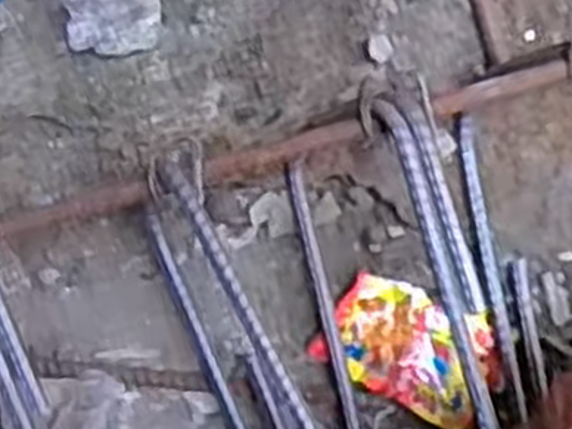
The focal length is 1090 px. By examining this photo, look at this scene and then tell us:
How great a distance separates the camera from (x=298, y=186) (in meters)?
0.587

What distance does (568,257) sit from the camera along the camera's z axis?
0.603 m

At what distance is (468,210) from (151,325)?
0.172m

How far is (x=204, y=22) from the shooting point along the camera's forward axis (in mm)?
587

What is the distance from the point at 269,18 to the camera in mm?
591

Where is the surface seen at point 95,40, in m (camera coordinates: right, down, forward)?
(-0.099, -0.091, 0.568)

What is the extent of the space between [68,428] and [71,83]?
0.184 metres

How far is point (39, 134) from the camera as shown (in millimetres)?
579

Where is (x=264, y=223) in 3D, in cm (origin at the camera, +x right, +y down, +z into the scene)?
(-1.2, 0.5, 59.2)

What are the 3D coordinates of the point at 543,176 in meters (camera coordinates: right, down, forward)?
(0.127, -0.018, 0.602)

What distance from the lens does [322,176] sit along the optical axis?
1.944 feet

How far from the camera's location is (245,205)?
594 millimetres

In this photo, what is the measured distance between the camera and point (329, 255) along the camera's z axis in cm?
59.3

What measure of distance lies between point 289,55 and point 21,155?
15.0cm

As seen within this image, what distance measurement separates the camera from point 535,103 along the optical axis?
1.967 feet
